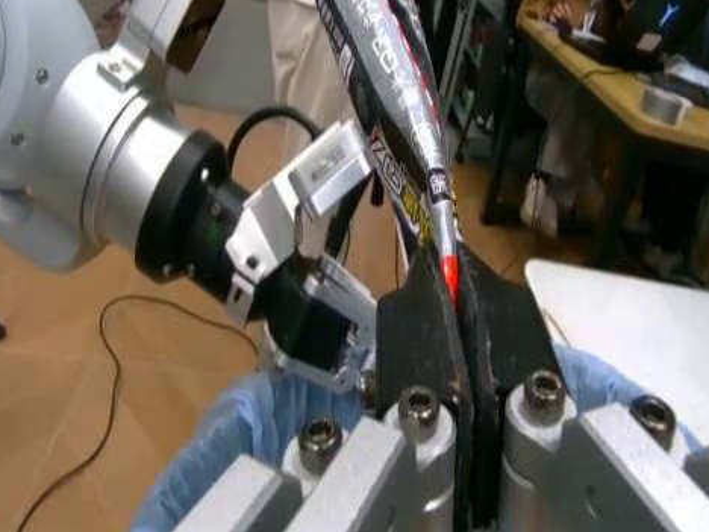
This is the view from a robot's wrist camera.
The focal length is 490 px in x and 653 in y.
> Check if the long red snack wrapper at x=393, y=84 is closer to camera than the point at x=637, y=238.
yes
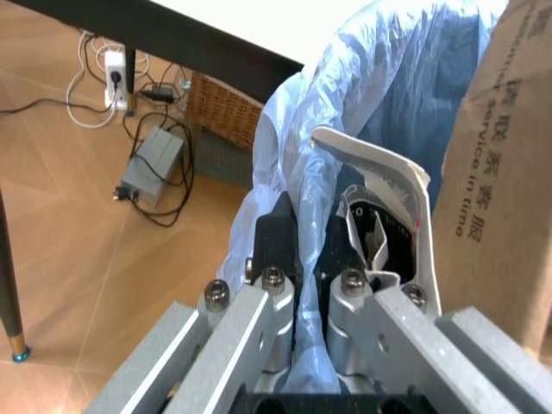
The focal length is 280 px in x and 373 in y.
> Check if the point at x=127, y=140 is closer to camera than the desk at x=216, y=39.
no
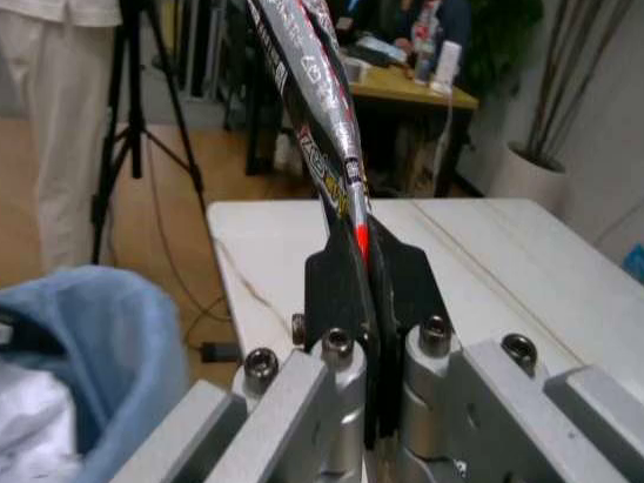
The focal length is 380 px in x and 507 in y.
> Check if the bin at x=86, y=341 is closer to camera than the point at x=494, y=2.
yes
